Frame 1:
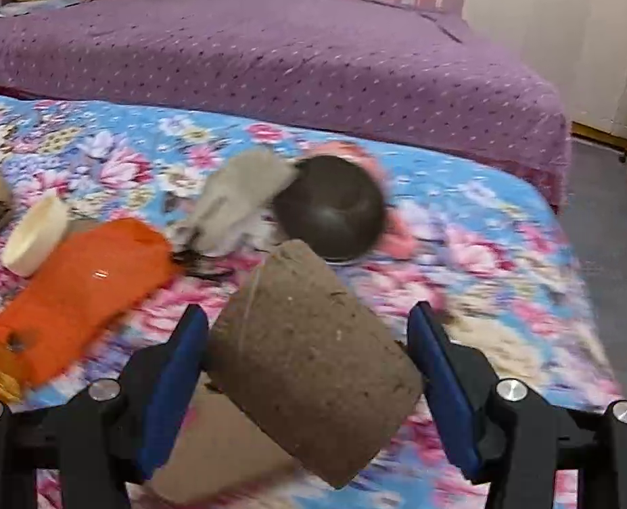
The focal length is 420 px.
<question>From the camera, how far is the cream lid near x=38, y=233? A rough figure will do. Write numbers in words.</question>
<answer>Nine inches.</answer>
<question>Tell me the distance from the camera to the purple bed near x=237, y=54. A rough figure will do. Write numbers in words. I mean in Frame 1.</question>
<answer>Thirty-four inches.</answer>
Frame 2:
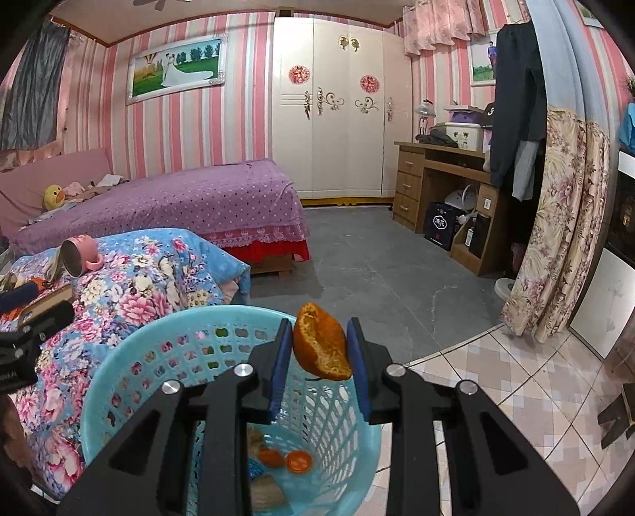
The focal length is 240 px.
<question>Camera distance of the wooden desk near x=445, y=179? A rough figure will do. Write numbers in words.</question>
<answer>Sixty-six inches.</answer>
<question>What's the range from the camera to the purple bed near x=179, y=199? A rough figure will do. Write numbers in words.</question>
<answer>Thirty-seven inches.</answer>
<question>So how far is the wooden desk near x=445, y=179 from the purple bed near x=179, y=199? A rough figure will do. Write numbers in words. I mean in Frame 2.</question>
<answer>Seventy-two inches.</answer>
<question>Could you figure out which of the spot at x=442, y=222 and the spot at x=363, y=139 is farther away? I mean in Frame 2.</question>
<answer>The spot at x=363, y=139.</answer>
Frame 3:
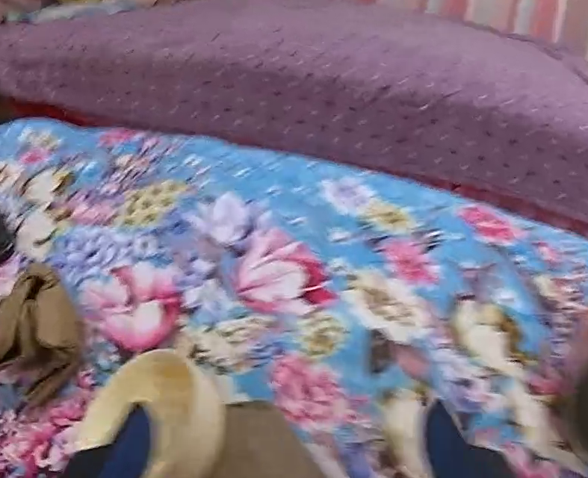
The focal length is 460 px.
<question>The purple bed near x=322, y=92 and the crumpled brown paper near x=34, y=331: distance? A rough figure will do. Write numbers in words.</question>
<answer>Twenty-nine inches.</answer>
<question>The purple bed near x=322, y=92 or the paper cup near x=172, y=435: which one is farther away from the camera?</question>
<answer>The purple bed.</answer>
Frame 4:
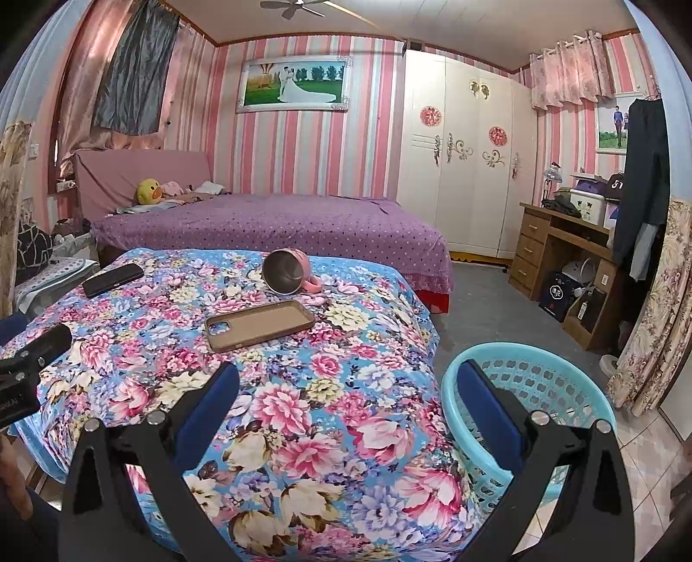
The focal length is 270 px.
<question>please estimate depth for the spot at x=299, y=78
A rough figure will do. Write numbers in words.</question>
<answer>Ninety-four inches.</answer>
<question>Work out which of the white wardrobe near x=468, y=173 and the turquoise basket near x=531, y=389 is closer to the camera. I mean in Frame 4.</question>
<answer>The turquoise basket.</answer>
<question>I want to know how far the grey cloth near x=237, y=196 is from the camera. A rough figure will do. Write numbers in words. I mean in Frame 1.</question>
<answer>Ten inches.</answer>
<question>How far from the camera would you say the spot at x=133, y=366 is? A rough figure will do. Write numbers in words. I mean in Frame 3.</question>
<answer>Six inches.</answer>
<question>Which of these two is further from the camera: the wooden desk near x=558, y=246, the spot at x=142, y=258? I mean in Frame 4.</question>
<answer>The wooden desk near x=558, y=246.</answer>
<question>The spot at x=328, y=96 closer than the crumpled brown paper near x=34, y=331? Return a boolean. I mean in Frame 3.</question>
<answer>False</answer>
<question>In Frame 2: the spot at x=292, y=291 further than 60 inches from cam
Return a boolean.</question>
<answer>False</answer>
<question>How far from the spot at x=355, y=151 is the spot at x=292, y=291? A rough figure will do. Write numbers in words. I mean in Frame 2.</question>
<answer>Seventy-two inches.</answer>
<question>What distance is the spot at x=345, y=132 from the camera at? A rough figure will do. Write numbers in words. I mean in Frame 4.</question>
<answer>One hundred six inches.</answer>
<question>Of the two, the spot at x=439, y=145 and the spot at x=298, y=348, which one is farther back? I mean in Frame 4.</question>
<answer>The spot at x=439, y=145.</answer>
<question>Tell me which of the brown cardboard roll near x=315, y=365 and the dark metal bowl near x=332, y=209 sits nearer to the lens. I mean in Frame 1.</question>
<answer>The brown cardboard roll.</answer>
